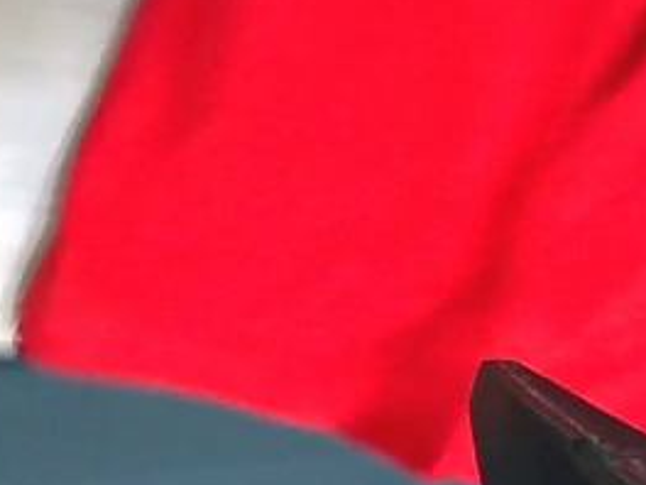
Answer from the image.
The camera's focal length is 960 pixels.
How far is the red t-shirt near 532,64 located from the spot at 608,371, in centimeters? 11.8
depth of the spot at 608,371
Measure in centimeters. 33.7
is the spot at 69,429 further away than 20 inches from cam no
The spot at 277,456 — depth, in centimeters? 30.5
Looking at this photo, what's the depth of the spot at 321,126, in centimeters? 26.0
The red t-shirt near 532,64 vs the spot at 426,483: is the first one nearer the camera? yes
